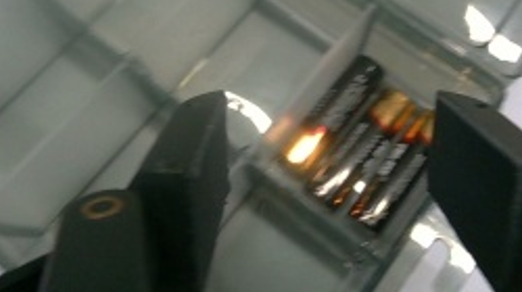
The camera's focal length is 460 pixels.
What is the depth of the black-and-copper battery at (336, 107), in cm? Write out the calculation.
Physical size ~ 4.9 cm
Endpoints: (289, 166), (373, 62)
Size in pixels = sqrt((373 - 289)**2 + (166 - 62)**2) = 134 px
Depth = focal length * physical size / size in pixels = 460 * 4.9 / 134 = 16.8 cm
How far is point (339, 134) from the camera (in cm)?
15.8
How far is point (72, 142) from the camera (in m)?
0.143
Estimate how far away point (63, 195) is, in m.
0.157
